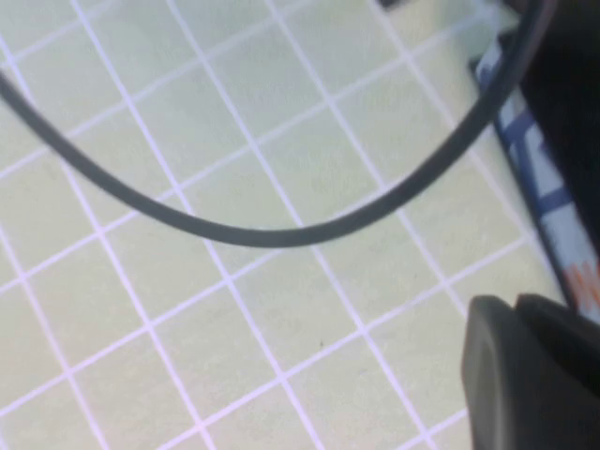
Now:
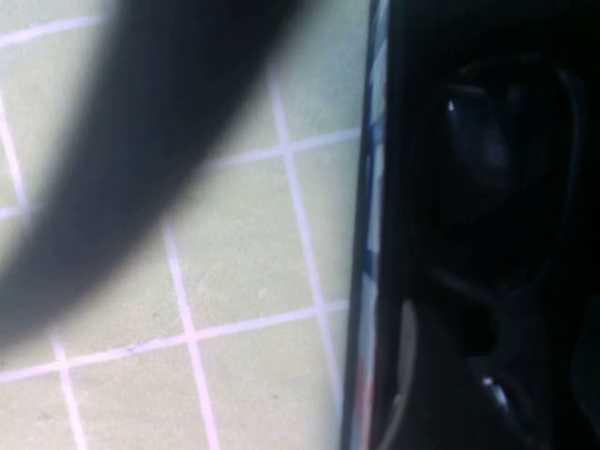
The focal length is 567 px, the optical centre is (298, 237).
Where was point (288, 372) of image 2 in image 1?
[520, 288]
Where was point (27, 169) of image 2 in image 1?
[301, 208]
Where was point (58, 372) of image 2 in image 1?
[361, 338]
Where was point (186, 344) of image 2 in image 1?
[442, 291]
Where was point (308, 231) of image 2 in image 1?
[499, 187]
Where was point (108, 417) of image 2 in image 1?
[405, 359]
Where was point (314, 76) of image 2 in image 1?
[467, 89]
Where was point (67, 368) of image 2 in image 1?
[366, 333]
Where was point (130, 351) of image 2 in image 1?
[406, 307]
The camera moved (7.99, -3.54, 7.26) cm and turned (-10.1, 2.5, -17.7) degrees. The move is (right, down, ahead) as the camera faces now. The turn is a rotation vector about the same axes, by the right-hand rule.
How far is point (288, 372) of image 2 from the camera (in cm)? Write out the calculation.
In image 1: (520, 288)
Lens distortion: small
Without the rotation = (520, 288) rotated by (10.1, -2.5, 17.7) degrees = (480, 249)
Disparity in x = 480 − 288 = 192 px
Pixels from centre = 480 − 298 = 182 px
Depth = (focal length × move right − pixels from centre × move ahead) / disparity = (567 × 7.99 − 182 × 7.26) / 192 = (4530.33 − 1321.32) / 192 = 3209.01 / 192 = 16.7 cm
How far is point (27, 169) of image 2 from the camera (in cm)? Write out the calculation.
In image 1: (301, 208)
Lens distortion: small
Without the rotation = (301, 208) rotated by (10.1, -2.5, 17.7) degrees = (301, 106)
Disparity in x = 301 − 27 = 274 px
Pixels from centre = 301 − 298 = 3 px
Depth = (focal length × move right − pixels from centre × move ahead) / disparity = (567 × 7.99 − 3 × 7.26) / 274 = (4530.33 − 21.78) / 274 = 4508.55 / 274 = 16.5 cm
